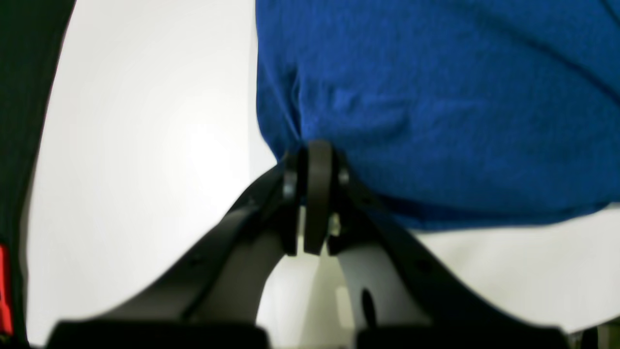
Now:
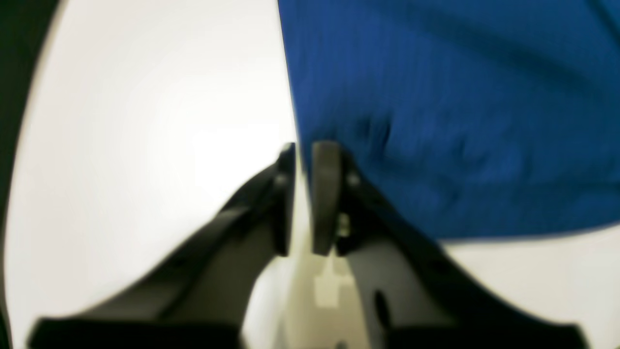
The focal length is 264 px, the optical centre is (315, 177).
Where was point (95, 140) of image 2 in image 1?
[117, 100]
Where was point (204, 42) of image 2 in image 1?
[210, 15]
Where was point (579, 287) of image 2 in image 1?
[576, 229]
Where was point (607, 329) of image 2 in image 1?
[609, 271]
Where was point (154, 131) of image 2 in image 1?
[168, 91]
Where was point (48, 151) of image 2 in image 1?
[78, 110]
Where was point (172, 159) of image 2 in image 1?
[184, 114]
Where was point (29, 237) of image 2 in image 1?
[61, 183]
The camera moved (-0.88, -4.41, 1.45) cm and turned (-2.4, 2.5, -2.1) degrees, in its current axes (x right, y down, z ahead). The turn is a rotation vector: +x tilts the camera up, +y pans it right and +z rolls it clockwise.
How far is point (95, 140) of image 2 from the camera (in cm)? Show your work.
Same point in image 1: (117, 100)
Lens distortion: small
Without the rotation = (117, 100) rotated by (2.4, -2.5, 2.1) degrees = (99, 77)
Disparity in y = 77 − 140 = -63 px
Pixels from centre = 77 − 177 = -100 px
Depth = (focal length × move down − pixels from centre × move ahead) ÷ disparity = (264 × (-4.41) − (-100) × 1.45) ÷ (-63) = (-1164.24 − (-145)) ÷ (-63) = -1019.24 ÷ (-63) = 16.2 cm
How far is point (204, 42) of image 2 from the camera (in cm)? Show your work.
Same point in image 1: (210, 15)
Lens distortion: small
Without the rotation = (210, 15) rotated by (2.4, -2.5, 2.1) degrees = (200, -8)
Disparity in y = -8 − 42 = -50 px
Pixels from centre = -8 − 177 = -185 px
Depth = (focal length × move down − pixels from centre × move ahead) ÷ disparity = (264 × (-4.41) − (-185) × 1.45) ÷ (-50) = (-1164.24 − (-268.25)) ÷ (-50) = -895.99 ÷ (-50) = 17.9 cm
